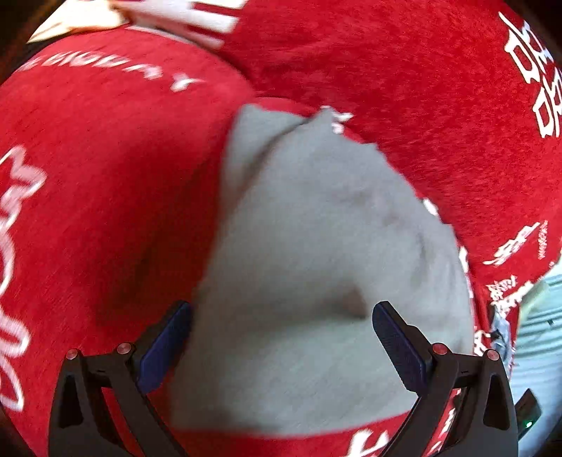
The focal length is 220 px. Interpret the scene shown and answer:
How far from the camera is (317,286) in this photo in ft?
0.41

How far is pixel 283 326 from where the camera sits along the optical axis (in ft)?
0.35

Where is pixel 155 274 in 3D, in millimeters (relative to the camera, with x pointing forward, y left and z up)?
(112, 76, -21)

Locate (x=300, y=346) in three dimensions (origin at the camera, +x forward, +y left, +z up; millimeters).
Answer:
(107, -10, -58)

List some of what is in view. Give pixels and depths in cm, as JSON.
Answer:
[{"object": "red cover", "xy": [105, 197], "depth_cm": 9.8}, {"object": "grey garment", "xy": [316, 267], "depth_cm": 12.9}]

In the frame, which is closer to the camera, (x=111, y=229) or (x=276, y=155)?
(x=111, y=229)

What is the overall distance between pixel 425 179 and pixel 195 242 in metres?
0.31

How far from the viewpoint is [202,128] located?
16.1cm

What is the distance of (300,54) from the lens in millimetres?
171

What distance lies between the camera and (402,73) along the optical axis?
15.2cm

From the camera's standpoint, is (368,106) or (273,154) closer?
(273,154)

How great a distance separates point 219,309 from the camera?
104 millimetres

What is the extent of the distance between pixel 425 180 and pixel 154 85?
351 mm

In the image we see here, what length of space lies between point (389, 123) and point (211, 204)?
221 millimetres

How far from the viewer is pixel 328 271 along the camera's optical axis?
0.13 metres

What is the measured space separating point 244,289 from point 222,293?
0.039 feet

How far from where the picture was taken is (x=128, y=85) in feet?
0.36

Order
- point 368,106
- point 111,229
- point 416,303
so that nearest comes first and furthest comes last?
point 111,229
point 416,303
point 368,106
